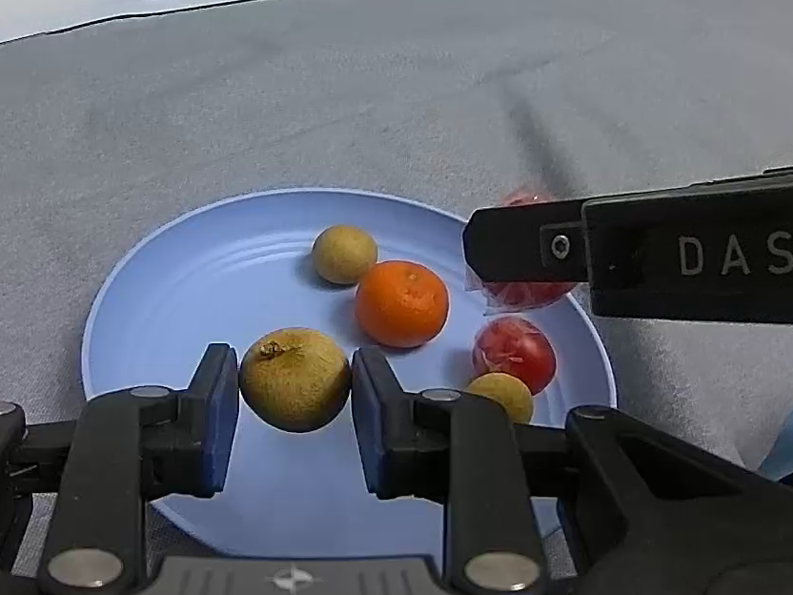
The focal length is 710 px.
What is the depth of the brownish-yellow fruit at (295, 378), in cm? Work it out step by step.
Physical span ≈ 2.2 cm
Endpoints: (295, 327), (295, 432)
Apparent span = 432 - 327 = 105 px
Depth = focal length × physical span / apparent span = 710 × 2.2 / 105 = 14.9 cm
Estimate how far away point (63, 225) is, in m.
0.337
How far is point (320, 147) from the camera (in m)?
0.416
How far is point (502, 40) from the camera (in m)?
0.584
